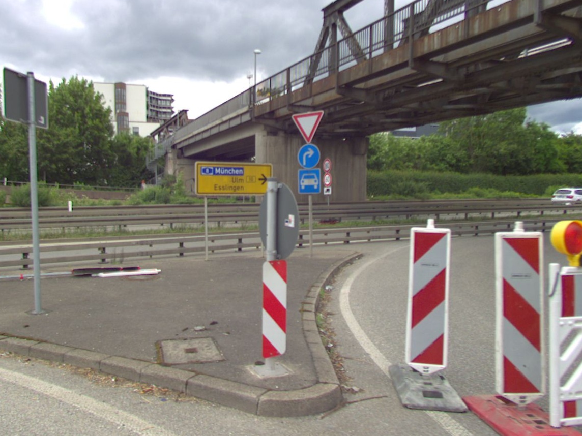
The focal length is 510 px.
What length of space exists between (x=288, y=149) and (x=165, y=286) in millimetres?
26127

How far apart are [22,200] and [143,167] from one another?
31.7m

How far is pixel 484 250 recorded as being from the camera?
16.1m

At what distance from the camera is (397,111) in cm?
2618

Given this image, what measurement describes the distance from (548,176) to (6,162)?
78598mm

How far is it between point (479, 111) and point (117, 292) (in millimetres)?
23276

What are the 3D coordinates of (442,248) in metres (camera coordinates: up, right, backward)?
(-0.23, 1.13, -4.02)

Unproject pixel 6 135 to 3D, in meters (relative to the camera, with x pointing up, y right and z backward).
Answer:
(9.20, -32.35, -54.46)

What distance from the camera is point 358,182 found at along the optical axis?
36.6 meters

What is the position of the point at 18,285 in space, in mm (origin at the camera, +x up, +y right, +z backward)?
(-1141, -4686, -8229)

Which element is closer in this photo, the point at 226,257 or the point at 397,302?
the point at 397,302

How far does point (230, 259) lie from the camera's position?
12.0 m

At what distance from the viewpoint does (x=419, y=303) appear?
790 cm

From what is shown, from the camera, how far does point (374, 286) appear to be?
9.27 meters

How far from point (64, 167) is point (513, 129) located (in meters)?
61.8

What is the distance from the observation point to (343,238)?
18.9 meters

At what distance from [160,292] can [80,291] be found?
1259 millimetres

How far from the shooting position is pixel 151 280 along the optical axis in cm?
892

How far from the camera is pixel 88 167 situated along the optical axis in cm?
5331

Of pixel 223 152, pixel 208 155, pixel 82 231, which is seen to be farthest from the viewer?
pixel 208 155

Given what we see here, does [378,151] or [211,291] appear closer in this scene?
[211,291]

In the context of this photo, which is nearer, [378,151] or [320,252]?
[320,252]

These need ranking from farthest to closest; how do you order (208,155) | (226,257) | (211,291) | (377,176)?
(377,176), (208,155), (226,257), (211,291)
